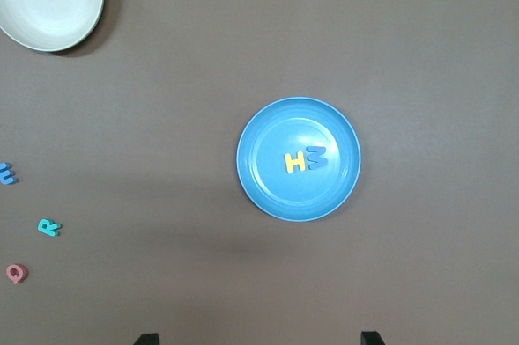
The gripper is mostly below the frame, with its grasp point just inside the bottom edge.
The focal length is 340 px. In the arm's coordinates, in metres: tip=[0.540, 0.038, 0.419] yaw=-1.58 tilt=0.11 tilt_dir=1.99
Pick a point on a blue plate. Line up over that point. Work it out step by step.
Blue plate: pixel (264, 189)
Spot straight below the gripper: (300, 208)
Error right in the picture ≈ -0.059 m
Error up in the picture ≈ 0.031 m
Picture right, in the arm's axes = (cos(yaw), sin(yaw)) = (cos(-1.58), sin(-1.58)) = (-0.009, -1.000)
Picture up, in the arm's axes = (-sin(yaw), cos(yaw)) = (1.000, -0.009)
Move = error right × picture right + error up × picture up = -0.059 × (-0.009, -1.000) + 0.031 × (1.000, -0.009) = (0.032, 0.059) m
New position = tip + move = (0.540, 0.038) + (0.032, 0.059) = (0.572, 0.097) m
Distance to move = √(0.032² + 0.059²) = 0.067 m
Lined up to begin with (within 0.02 m)? 0.067 ≥ 0.02, so no
